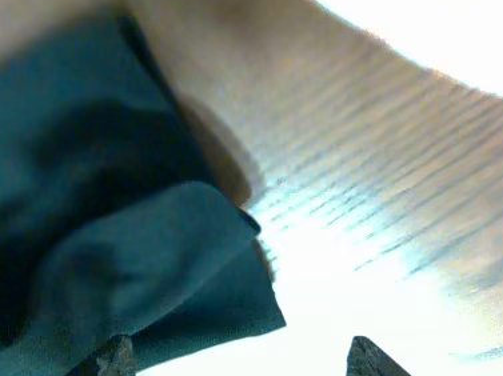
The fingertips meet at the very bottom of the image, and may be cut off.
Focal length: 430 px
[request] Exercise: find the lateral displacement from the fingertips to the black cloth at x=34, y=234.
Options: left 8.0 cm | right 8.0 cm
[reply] left 8.0 cm
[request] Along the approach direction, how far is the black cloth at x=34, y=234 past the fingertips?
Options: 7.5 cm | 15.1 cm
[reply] 7.5 cm
